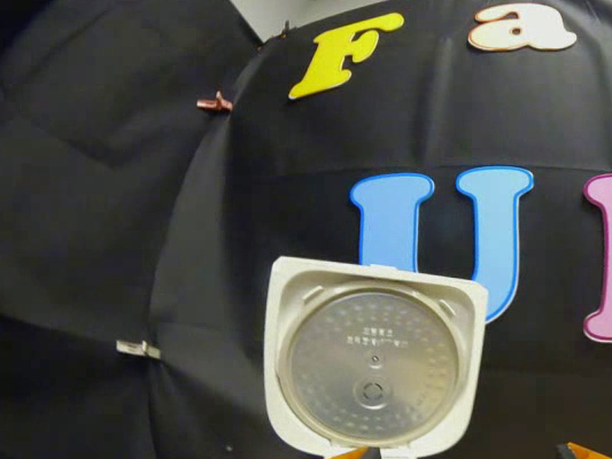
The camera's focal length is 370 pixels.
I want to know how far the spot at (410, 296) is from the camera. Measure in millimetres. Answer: ~356 millimetres.
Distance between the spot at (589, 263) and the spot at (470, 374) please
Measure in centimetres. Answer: ~29.3 centimetres.
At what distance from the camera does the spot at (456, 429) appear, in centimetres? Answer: ~33.3 centimetres.
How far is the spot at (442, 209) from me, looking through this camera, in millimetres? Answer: ~600 millimetres.
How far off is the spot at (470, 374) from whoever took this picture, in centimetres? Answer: ~34.2 centimetres.
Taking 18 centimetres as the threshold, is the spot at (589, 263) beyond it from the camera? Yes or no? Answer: Yes.
